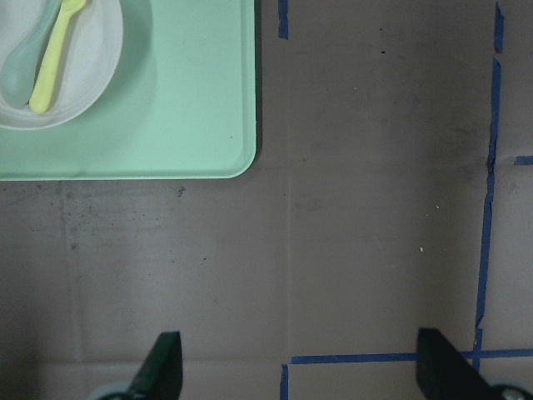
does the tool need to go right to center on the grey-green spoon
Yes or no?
No
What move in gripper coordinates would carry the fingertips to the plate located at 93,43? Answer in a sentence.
In the tool frame, the offset from the fingertips to the plate located at 93,43 is 19.7 cm to the left, 19.4 cm up and 27.1 cm forward.
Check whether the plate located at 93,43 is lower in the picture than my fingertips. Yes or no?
No.
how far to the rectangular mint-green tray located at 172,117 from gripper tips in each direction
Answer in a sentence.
Move the gripper 11.7 cm to the left, 11.8 cm up and 27.7 cm forward.
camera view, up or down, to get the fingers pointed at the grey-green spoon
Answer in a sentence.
Nudge it up.
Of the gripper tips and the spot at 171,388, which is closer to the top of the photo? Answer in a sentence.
The gripper tips are closer to the top edge than the spot at 171,388.
